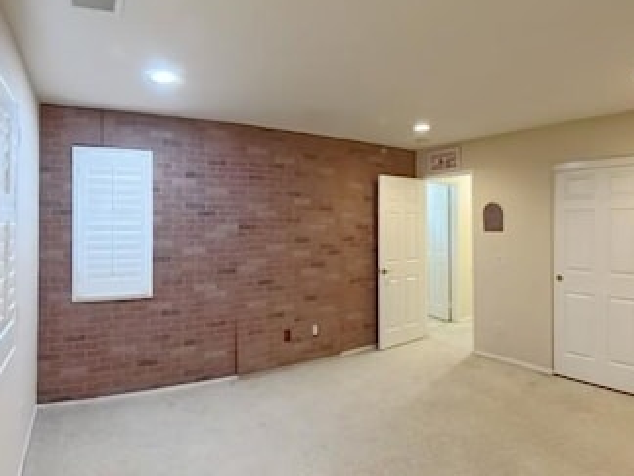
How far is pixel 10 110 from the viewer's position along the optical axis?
2654 mm

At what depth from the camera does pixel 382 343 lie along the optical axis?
5.86 meters

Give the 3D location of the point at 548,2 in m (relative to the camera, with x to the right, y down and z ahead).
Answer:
(1.01, -1.01, 2.24)

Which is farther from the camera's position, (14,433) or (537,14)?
(14,433)

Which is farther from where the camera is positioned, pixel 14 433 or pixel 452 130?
pixel 452 130

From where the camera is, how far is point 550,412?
12.1 ft

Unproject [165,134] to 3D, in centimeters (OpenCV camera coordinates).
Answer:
(-125, -86, 472)

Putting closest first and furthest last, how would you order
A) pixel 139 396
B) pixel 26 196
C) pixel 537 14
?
pixel 537 14 → pixel 26 196 → pixel 139 396

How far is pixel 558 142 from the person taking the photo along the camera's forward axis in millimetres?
4615

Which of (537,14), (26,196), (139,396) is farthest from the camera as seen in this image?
(139,396)

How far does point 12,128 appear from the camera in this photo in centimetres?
272

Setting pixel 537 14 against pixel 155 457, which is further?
pixel 155 457

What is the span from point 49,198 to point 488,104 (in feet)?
11.2

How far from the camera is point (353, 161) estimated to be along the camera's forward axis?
5834mm

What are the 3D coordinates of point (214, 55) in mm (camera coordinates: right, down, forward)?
(-548, -1003, 3086)

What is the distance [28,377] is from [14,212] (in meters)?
1.31

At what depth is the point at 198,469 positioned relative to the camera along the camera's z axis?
9.95 ft

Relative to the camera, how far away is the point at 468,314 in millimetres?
7753

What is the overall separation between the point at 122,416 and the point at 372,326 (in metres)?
2.83

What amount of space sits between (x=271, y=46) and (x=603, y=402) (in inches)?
137

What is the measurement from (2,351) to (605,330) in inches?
166

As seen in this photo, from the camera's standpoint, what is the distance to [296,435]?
3.46 m

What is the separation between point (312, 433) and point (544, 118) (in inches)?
126
